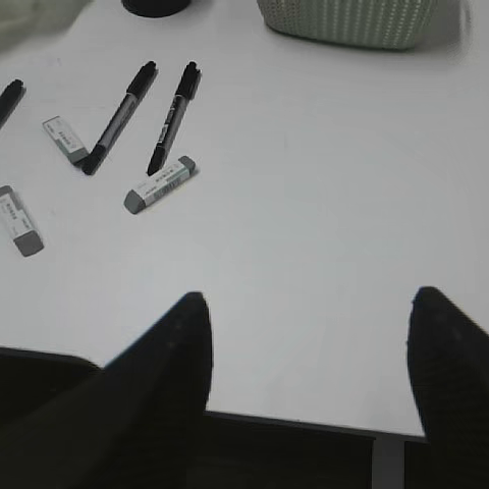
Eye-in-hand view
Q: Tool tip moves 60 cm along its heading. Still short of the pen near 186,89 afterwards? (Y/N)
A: N.
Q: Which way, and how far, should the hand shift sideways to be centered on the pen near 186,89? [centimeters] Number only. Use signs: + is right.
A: -10.7
